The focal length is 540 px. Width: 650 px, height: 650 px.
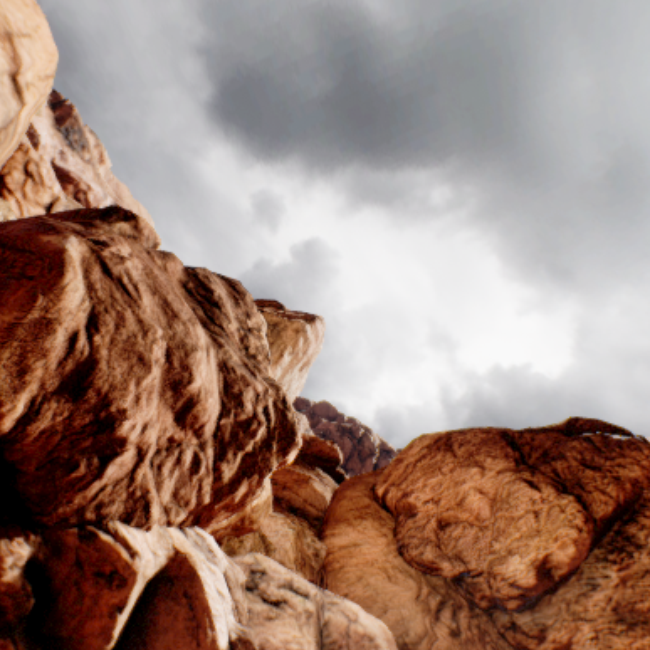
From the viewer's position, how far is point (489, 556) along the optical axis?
31353 mm

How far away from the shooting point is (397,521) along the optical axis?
36644 millimetres

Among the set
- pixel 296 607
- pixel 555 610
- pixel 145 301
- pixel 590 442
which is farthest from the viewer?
pixel 590 442

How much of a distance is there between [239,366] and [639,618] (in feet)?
75.2

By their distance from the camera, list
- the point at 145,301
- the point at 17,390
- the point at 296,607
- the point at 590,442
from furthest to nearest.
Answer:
the point at 590,442 → the point at 296,607 → the point at 145,301 → the point at 17,390

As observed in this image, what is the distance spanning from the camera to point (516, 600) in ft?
98.7

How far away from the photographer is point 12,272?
14363mm

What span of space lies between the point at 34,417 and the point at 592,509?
2810cm

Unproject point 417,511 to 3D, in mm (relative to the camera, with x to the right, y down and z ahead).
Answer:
(5685, 11863, 35488)

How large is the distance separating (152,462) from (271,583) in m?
13.4

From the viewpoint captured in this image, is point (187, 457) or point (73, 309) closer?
point (73, 309)

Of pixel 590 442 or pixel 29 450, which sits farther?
pixel 590 442

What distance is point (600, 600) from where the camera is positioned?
28.8 m

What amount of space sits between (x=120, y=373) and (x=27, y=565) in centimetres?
554

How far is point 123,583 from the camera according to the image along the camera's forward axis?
14292mm

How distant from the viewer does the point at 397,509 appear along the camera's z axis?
37164mm

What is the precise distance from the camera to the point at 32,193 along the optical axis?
5030cm

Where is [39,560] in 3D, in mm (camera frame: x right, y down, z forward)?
(-7679, 6272, 13921)

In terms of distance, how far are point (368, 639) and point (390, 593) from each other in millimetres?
7360

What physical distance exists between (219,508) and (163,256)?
34.8ft

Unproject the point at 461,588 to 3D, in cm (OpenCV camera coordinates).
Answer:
(794, 1576, 3370)

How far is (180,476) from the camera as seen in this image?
18.7m

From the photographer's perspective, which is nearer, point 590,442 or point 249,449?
point 249,449
